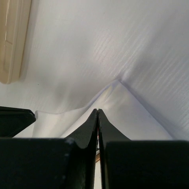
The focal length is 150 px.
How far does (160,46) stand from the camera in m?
0.146

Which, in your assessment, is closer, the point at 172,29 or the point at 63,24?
the point at 172,29

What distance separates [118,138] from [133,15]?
0.414 ft

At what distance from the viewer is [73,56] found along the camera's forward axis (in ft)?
0.631

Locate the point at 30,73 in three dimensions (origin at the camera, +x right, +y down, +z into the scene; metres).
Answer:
(-0.095, -0.031, 0.234)

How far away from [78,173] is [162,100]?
132 mm

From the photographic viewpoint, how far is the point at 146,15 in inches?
5.71

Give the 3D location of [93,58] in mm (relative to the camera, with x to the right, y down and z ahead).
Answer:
(-1, -42, 181)

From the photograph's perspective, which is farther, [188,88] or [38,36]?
[38,36]

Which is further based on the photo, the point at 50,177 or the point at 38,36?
the point at 38,36

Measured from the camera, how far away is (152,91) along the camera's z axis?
15.9 centimetres

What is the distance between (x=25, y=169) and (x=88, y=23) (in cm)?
17.2

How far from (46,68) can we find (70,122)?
0.083 metres

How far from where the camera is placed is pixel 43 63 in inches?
8.54

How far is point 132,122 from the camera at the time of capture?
178 mm

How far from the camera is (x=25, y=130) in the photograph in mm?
277

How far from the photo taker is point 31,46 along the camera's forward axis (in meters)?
0.220

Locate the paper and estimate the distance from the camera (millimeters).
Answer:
(138, 114), 172 millimeters
